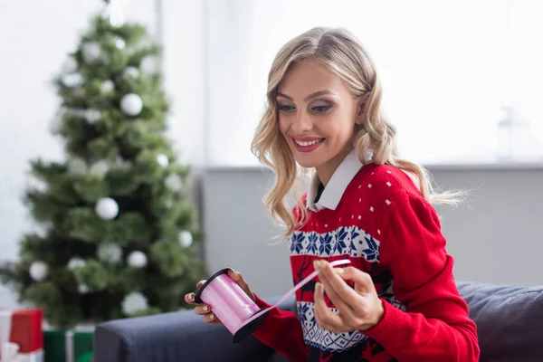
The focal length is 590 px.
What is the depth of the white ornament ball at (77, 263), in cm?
234.8
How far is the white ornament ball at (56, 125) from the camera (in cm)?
244.3
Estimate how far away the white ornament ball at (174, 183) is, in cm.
248.8
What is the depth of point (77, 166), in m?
2.367
